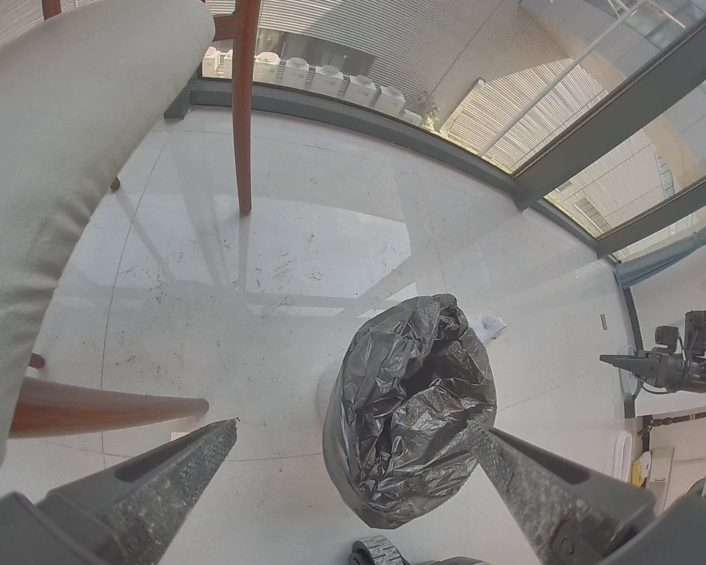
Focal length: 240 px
The range from the camera to the surface at (203, 440) is 6.5 centimetres.
The z-distance from the camera to the surface at (154, 152) is 48.6 centimetres.
Looking through the camera, the surface at (161, 281) is about 40.1 centimetres away.
The 3D distance between the surface at (365, 394) and the surface at (203, 440) comes to 17.9 centimetres.
Of the surface at (529, 228) and the surface at (530, 350), the one nearer the lens is the surface at (530, 350).
The estimated distance from the surface at (529, 228) to the surface at (154, 152) is 153.6 centimetres.
Going straight from the surface at (161, 281) to the surface at (530, 350) covers 111.5 centimetres.
From the viewpoint of this photo, the surface at (365, 394) is 22.2 centimetres away.
